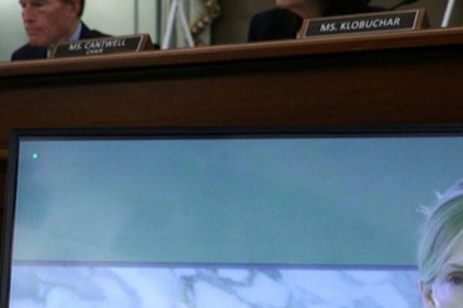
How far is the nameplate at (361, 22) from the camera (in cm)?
212.3
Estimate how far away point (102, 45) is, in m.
2.545
